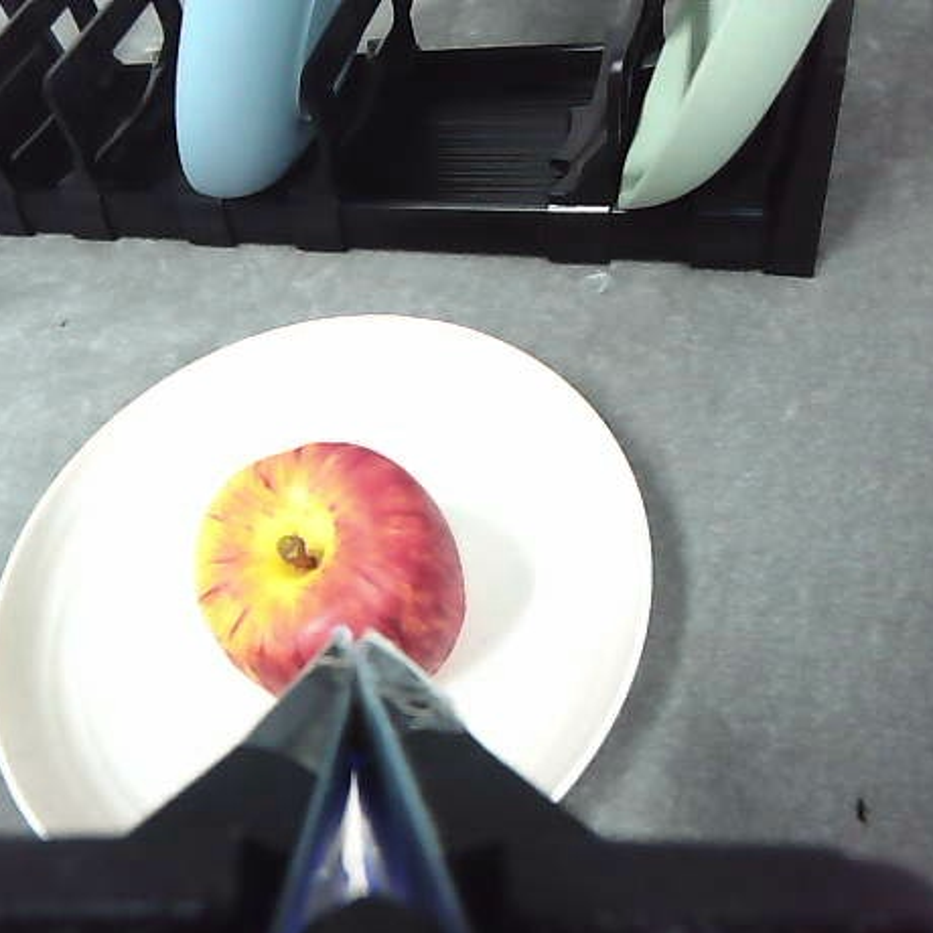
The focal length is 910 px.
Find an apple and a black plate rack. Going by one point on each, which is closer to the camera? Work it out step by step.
Apple: at (325, 538), depth ~ 22.8 cm
Black plate rack: at (469, 151), depth ~ 39.8 cm
Compare the depths: 22.8 < 39.8
Answer: apple
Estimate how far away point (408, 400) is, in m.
0.318
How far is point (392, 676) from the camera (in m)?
0.115
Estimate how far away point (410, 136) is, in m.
0.413
